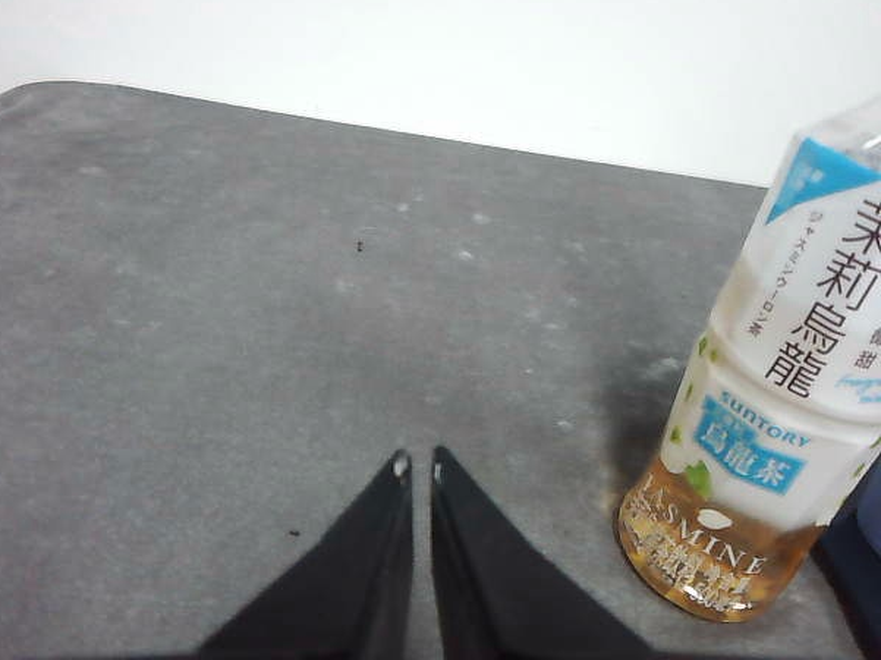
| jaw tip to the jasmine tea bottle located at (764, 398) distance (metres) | 0.135 |
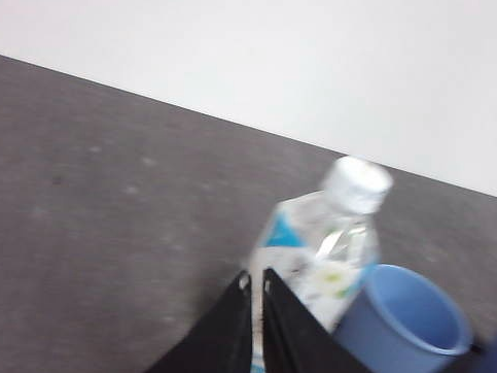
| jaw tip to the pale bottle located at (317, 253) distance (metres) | 0.131 |
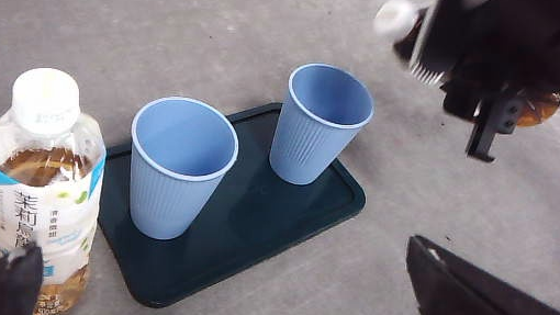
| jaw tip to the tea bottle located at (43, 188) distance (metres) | 0.166 |
